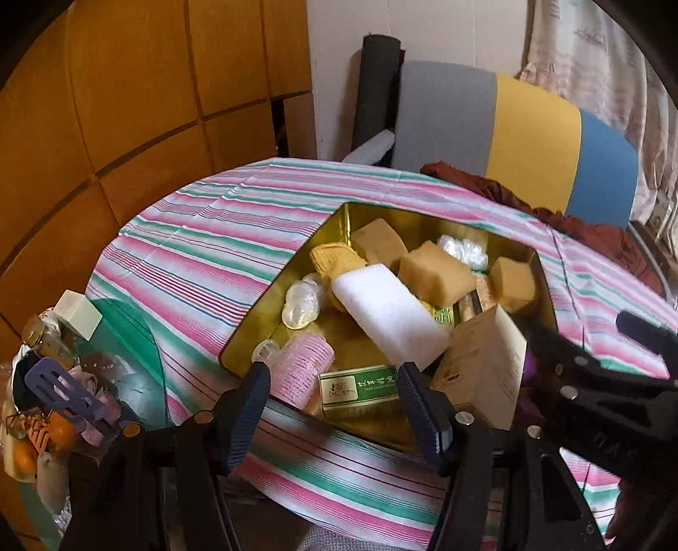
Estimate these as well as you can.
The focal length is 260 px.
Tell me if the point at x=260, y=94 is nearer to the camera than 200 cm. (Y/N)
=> Y
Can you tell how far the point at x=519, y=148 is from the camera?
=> Estimated at 64.6 cm.
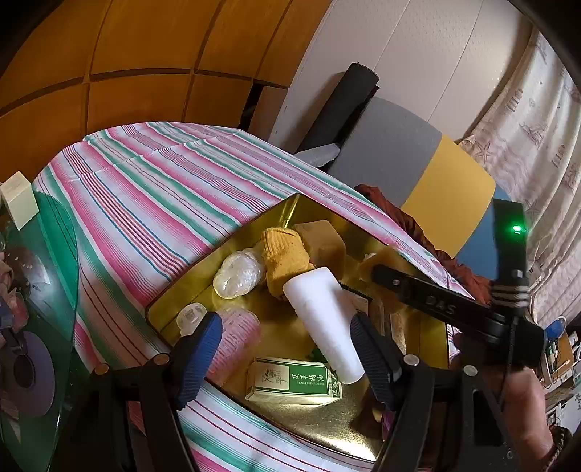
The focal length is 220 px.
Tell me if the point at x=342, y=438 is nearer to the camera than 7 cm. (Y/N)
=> N
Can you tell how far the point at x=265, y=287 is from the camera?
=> Estimated at 23.4 cm.
